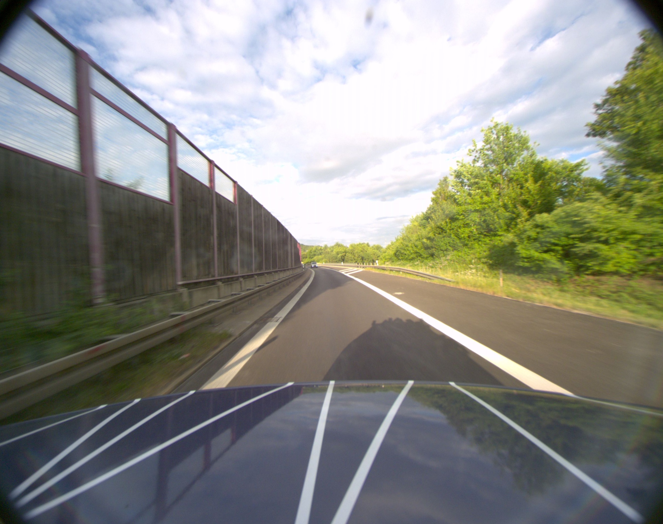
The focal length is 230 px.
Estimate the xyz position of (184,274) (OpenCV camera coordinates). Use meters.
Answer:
(-3.94, 0.26, 6.16)

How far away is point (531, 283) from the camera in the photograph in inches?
424

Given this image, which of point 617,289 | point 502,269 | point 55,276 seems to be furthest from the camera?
point 502,269

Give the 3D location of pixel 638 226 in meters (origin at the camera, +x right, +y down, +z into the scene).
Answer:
(10.27, -1.29, 7.84)

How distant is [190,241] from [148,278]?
1.76 meters

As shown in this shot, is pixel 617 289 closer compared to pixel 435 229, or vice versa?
pixel 617 289

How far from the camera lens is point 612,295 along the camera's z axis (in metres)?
7.60

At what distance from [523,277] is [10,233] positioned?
15.9 meters

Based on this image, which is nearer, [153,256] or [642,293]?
[153,256]

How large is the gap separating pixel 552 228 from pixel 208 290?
1317cm

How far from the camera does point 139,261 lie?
476cm

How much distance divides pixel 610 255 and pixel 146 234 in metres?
13.7

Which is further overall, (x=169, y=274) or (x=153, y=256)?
(x=169, y=274)

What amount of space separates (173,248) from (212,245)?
1.92m

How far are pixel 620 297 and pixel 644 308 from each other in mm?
825

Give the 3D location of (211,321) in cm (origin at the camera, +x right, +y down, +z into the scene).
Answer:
(-254, 119, 489)

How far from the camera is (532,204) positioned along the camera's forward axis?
14032 mm

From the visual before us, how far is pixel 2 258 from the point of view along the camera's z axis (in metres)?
2.81

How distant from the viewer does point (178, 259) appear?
5956mm

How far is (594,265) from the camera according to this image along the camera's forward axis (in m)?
8.50

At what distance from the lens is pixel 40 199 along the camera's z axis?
316 centimetres

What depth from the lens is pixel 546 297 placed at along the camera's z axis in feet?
27.7

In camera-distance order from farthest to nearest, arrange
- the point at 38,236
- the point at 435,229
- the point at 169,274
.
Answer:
1. the point at 435,229
2. the point at 169,274
3. the point at 38,236
